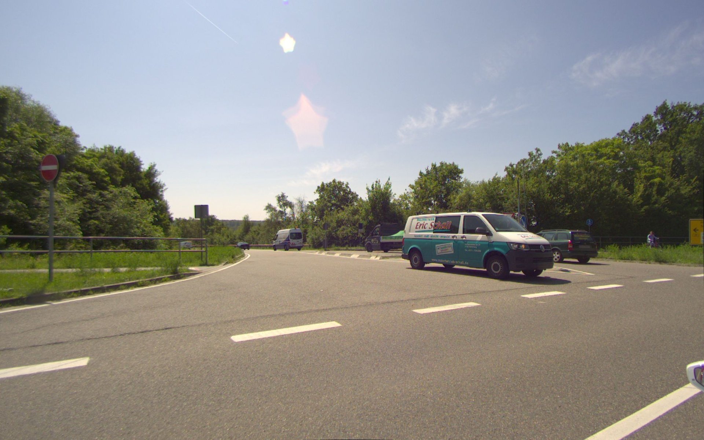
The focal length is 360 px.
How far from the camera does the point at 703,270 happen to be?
12375 mm

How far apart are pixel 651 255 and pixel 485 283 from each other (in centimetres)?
1341

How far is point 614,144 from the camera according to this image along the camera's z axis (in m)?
38.2

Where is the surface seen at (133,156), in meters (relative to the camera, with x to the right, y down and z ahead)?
(-24.07, -6.99, 39.34)

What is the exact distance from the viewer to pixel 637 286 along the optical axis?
8.83 m

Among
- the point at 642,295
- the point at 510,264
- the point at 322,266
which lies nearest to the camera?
the point at 642,295

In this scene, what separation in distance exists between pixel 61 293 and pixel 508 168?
40.4m

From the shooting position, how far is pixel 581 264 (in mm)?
14120

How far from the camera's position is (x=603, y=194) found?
3412 centimetres

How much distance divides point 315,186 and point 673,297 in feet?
167

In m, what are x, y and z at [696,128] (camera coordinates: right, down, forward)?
(33.43, -8.90, 35.30)

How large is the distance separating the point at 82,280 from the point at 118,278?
32.8 inches

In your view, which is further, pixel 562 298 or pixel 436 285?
pixel 436 285

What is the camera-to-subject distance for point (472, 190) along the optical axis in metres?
38.0

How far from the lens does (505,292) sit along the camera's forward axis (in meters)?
7.66

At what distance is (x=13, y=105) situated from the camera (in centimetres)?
2528

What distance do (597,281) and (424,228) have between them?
17.2ft

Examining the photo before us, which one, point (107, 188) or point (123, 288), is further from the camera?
point (107, 188)

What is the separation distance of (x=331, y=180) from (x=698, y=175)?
44288 mm

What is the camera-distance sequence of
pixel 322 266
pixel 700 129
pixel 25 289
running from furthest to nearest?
1. pixel 700 129
2. pixel 322 266
3. pixel 25 289

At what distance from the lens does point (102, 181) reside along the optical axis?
100.0ft

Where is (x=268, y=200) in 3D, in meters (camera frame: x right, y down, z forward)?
(-16.85, -4.13, 70.69)

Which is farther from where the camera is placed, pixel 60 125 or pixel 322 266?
pixel 60 125
